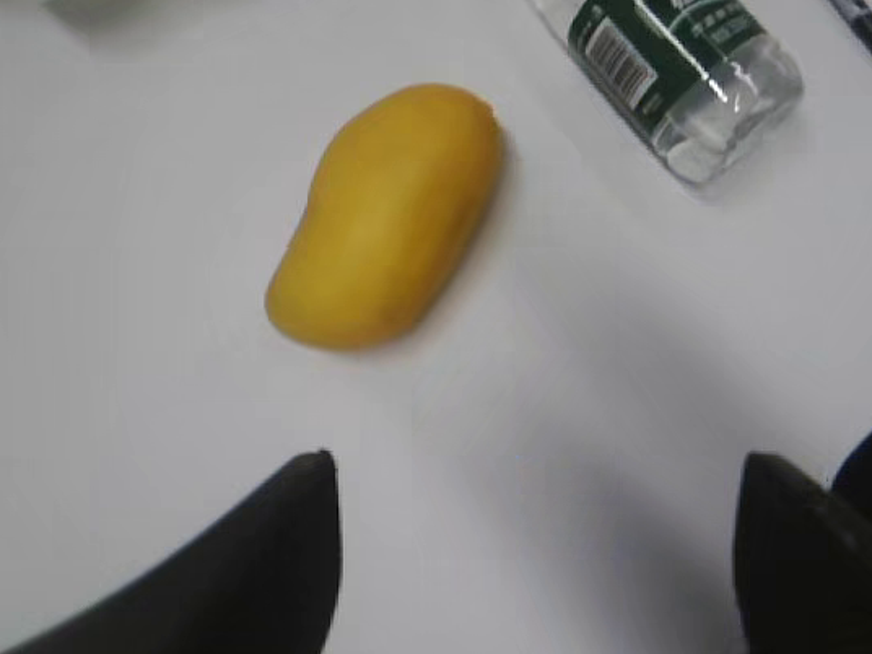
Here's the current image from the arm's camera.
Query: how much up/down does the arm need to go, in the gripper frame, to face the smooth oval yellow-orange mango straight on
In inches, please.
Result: up 0.3 inches
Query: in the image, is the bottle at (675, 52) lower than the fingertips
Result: no
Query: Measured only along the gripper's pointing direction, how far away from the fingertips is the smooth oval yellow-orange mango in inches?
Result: approximately 7.5 inches
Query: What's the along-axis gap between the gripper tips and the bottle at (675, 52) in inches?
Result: approximately 8.0 inches
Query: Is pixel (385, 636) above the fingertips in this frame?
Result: no
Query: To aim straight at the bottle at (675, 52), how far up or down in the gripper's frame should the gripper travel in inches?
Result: up 2.0 inches
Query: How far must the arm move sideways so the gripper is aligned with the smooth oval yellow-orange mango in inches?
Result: left 1.7 inches
